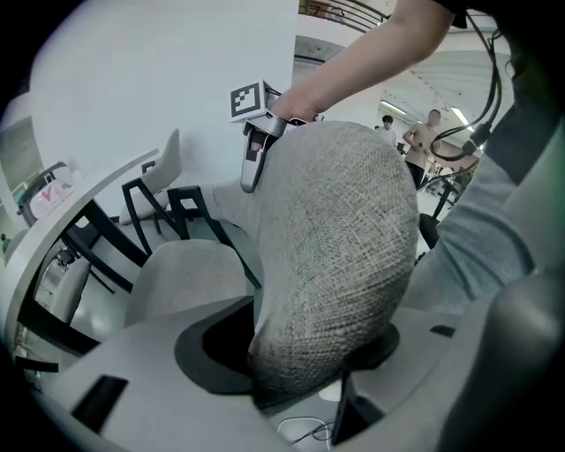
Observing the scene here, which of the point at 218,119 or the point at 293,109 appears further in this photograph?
the point at 218,119

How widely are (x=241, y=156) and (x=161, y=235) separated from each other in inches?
41.20

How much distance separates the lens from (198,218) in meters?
1.199

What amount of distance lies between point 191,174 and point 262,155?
3.507 feet

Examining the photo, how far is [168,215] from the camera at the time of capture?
631mm

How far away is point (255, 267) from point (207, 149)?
0.944 meters

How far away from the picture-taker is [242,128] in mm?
782

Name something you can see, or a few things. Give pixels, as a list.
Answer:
- grey weave (336, 265)

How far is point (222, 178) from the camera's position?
1015 millimetres

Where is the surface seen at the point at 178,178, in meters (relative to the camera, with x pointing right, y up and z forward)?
(-0.894, 0.421, 0.923)

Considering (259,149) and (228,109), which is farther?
(228,109)

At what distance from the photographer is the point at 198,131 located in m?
0.721

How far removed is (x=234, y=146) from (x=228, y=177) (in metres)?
0.267

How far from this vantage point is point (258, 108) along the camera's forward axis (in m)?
0.161

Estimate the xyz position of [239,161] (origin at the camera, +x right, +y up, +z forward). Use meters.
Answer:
(-0.343, 0.523, 0.945)

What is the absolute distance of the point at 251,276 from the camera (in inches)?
26.64

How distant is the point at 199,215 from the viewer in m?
1.206

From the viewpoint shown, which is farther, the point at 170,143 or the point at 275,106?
the point at 170,143
